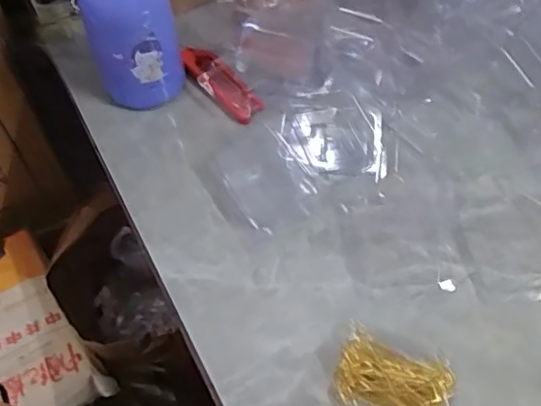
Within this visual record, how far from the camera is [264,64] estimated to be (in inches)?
20.25

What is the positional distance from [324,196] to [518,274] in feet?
0.515

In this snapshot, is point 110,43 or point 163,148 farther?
point 163,148

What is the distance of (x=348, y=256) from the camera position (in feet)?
1.452

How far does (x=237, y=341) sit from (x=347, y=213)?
0.133m

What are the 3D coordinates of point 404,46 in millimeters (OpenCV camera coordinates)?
(124, -145, 517)

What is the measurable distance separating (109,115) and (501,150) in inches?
14.26

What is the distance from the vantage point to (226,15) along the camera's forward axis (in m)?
0.626

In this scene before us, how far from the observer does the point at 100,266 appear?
2.802 feet

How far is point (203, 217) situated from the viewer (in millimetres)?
473

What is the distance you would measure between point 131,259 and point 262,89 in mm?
395

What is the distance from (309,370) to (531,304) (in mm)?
167

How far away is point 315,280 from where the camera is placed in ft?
1.419

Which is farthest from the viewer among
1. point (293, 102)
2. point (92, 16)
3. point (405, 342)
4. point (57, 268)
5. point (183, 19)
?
point (57, 268)

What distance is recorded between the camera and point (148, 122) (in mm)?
544

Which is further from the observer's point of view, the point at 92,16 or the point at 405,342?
the point at 92,16

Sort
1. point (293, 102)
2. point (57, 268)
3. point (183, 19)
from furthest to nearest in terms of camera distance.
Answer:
point (57, 268) > point (183, 19) > point (293, 102)

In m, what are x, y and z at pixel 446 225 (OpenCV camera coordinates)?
(0.140, 0.018, 0.454)

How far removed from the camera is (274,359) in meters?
0.400

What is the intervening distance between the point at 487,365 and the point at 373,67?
0.870 feet

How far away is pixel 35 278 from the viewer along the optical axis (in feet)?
2.488

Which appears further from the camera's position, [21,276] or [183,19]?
[21,276]

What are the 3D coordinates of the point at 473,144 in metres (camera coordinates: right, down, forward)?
(0.181, -0.052, 0.502)
